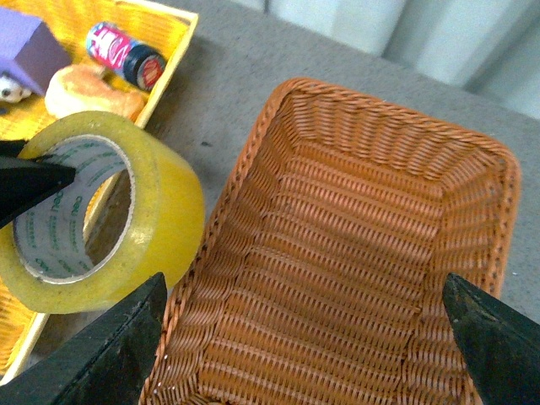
Please report the distance between the lens and the tape seen at x=160, y=211. In inches, please.

6.7 inches

From this vantage point, how far off is the spot at pixel x=502, y=258? In inches, please.

10.9 inches

I'd like to know how much farther the spot at pixel x=188, y=384 is than the spot at pixel x=124, y=390 from where the camera is. In inches, please.

8.0 inches

Are the camera and the spot at pixel x=467, y=269 separated by more than 26 inches? Reply YES or NO.

NO

which of the empty brown basket seen at x=337, y=236 and the spot at pixel x=293, y=46 does the camera see from farther away

the spot at pixel x=293, y=46

I'd like to know which is nearer the camera: the spot at pixel x=201, y=369 or the spot at pixel x=105, y=154.

the spot at pixel x=105, y=154

Taking depth into account, what's the distance between the spot at pixel x=124, y=390 and the tape seen at x=160, y=211? In inches, please.

3.9 inches

